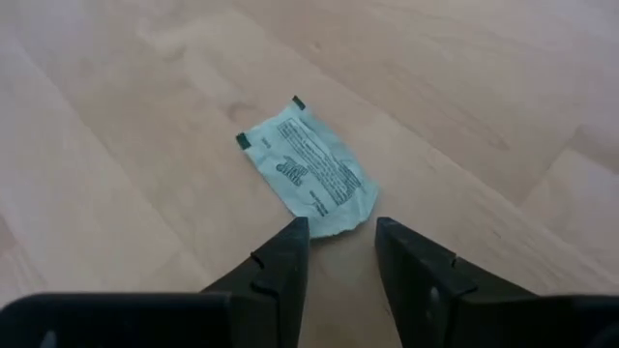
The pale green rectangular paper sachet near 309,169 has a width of 3 cm.
